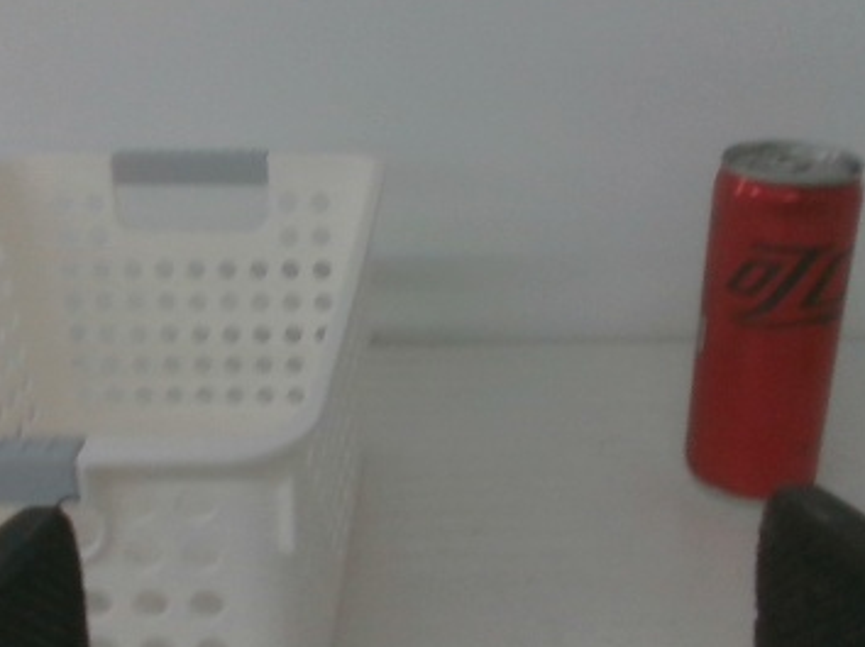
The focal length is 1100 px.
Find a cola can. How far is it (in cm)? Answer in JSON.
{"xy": [778, 321], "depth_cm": 44.1}
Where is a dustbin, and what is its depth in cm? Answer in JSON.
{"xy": [94, 340], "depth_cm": 54.6}
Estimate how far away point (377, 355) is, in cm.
65.4
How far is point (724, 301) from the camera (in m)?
0.450
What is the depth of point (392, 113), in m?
0.609
